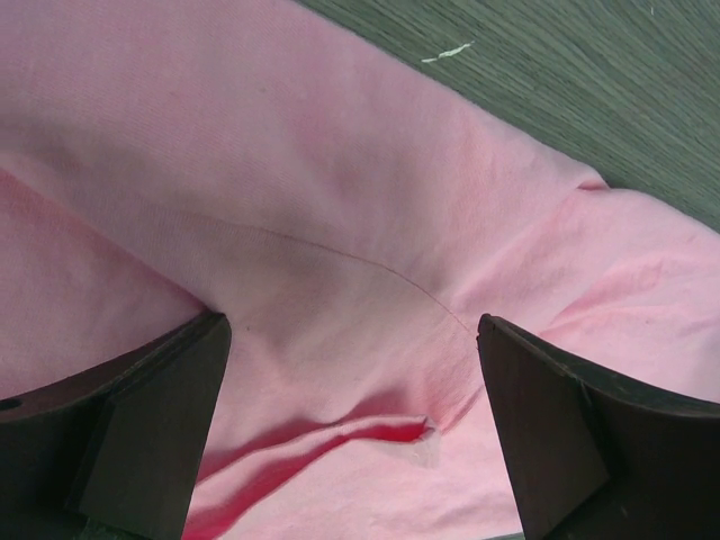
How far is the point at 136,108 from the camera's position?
120mm

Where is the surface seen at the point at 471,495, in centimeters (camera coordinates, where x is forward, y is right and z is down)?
(24.1, 6.1, 12.3)

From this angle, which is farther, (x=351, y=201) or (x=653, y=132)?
(x=653, y=132)

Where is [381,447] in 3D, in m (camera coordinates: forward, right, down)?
(0.196, 0.009, 0.078)

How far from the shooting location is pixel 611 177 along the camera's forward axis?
0.731 ft

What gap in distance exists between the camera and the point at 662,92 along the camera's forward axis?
22.0 cm

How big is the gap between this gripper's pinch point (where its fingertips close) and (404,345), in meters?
0.04

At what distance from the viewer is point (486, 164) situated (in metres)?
0.18

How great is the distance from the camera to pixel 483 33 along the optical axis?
0.545 feet

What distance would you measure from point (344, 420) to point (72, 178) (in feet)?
0.43

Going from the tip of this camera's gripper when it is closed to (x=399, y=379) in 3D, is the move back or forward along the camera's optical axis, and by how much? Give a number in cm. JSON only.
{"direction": "forward", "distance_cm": 4.1}

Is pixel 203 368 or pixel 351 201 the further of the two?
pixel 351 201

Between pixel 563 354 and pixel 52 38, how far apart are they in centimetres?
14.7

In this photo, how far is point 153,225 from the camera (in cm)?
13.1

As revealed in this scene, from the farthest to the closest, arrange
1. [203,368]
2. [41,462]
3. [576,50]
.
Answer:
[576,50] → [203,368] → [41,462]

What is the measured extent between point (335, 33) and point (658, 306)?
246 millimetres

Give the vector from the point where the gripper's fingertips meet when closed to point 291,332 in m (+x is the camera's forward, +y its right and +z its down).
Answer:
(0.010, -0.022, 0.003)

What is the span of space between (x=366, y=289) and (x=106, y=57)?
0.11 meters

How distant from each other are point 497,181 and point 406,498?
0.16 m

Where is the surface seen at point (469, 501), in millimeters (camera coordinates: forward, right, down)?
(242, 60, 126)

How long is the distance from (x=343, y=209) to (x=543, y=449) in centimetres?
9.8

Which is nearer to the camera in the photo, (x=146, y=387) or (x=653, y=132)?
(x=146, y=387)

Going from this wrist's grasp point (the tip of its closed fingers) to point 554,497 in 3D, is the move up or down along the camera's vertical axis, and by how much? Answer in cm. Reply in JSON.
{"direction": "down", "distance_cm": 3.0}

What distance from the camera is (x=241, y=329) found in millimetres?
152

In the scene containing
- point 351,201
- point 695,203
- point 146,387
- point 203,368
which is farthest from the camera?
point 695,203

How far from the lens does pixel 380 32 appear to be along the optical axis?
0.15 m

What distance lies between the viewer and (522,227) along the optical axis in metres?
0.19
